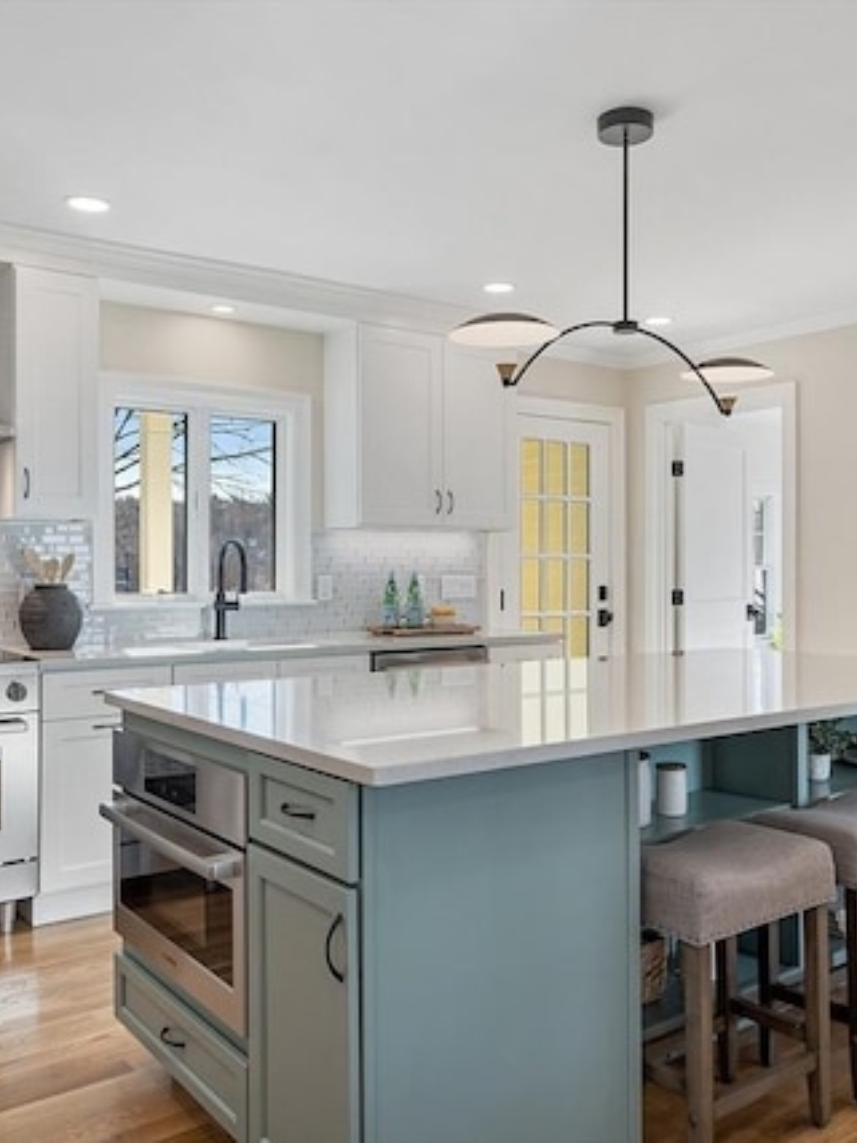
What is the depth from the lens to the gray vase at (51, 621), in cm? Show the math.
Opposite edges: (51, 583), (51, 651)
True size across the view ~ 25.2 cm
Apparent size = 651 - 583 = 68 px
Focal length ~ 1080 px
Distance from the camera = focal length * true size / apparent size = 1080 * 25.2 / 68 = 400.2 cm
